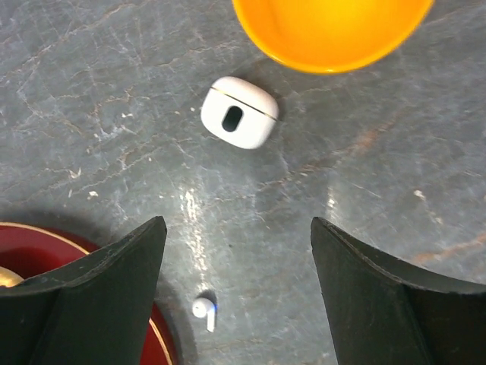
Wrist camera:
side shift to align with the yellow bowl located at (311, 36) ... right by 5.1cm
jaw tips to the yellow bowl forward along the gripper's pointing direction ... 12.9cm
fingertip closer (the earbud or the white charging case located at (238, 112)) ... the white charging case
